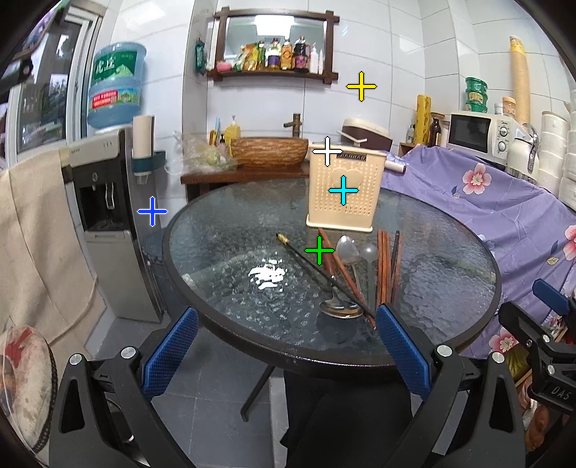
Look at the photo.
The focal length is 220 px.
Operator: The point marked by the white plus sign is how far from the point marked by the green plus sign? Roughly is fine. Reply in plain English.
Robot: About 17 cm apart.
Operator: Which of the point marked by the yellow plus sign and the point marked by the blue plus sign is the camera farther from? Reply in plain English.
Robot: It would be the point marked by the yellow plus sign.
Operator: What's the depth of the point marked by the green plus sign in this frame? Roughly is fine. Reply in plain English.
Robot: It's about 36 cm away.
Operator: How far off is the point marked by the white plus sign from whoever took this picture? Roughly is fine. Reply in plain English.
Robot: 36 cm from the camera.
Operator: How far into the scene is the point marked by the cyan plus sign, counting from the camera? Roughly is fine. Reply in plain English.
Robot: 39 cm.
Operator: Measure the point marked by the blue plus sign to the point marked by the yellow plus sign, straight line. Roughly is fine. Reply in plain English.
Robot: Roughly 143 cm in a straight line.
